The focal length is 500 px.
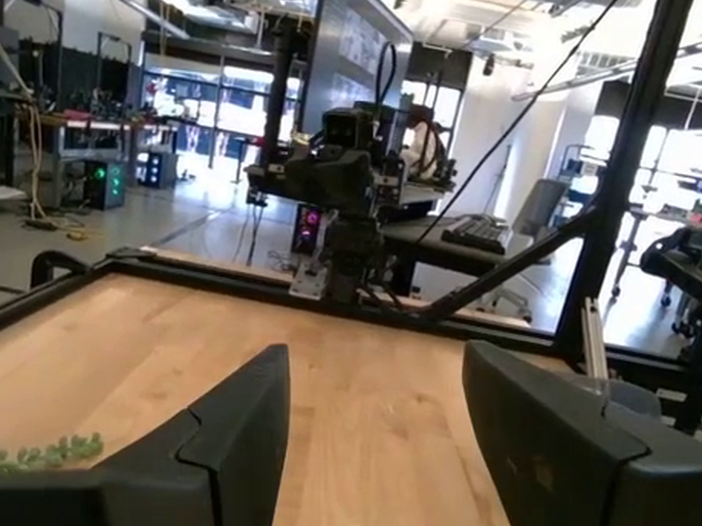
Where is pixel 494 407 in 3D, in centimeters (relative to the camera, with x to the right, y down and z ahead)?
(2.6, 2.6, 9.1)

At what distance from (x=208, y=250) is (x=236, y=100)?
242.5 cm

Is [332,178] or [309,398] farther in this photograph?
[332,178]

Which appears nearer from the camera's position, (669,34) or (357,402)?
(357,402)

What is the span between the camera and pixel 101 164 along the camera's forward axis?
4.84 m

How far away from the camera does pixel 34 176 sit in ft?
13.77

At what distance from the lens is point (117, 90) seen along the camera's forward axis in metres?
5.16

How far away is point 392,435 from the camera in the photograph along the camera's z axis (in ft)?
1.56

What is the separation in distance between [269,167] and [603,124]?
5.05 meters

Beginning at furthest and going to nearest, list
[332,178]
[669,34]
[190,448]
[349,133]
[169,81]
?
1. [169,81]
2. [669,34]
3. [349,133]
4. [332,178]
5. [190,448]

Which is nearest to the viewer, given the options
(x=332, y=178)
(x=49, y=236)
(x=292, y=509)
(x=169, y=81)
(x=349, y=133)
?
(x=292, y=509)

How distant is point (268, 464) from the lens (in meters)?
0.08

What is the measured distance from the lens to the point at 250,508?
0.07 meters

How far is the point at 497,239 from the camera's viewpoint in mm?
1310

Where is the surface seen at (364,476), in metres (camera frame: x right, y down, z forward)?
(0.011, 0.176, 0.407)

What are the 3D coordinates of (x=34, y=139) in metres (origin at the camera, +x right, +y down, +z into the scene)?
(-2.797, -1.088, 4.235)

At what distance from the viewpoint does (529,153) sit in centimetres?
538.4

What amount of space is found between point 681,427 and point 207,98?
5713mm

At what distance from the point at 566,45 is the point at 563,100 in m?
0.66

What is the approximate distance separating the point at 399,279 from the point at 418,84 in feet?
15.68

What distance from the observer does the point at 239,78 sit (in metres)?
5.60

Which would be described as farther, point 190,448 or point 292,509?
point 292,509

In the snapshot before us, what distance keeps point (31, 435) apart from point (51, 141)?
4.95m
